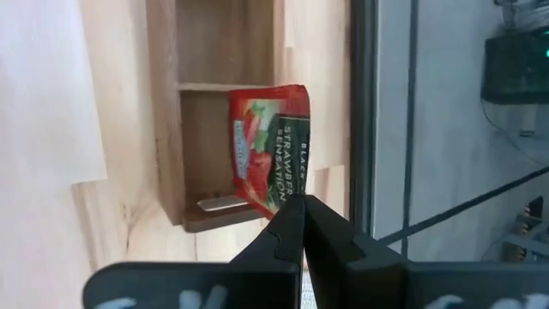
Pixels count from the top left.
Question: Compute the depth of the point at (x=250, y=135) in camera coordinates.
Answer: 132 millimeters.

Question: Is the point at (x=80, y=24) or is the red tea sachet located at (x=270, y=147) the farther one from the camera?
Answer: The point at (x=80, y=24).

Question: The point at (x=125, y=79) to the point at (x=496, y=133), how far?
Answer: 2915 millimeters.

Question: How far is the red tea sachet located at (x=270, y=147) located from the point at (x=99, y=57)?
Answer: 136 millimeters.

Question: In the actual world, the point at (x=500, y=250) is how far from the wooden tray located at (x=228, y=51)?
Answer: 3577 millimeters.

Question: Can you estimate how far the point at (x=358, y=202) is from the point at (x=250, y=135)?
Answer: 216 millimeters.

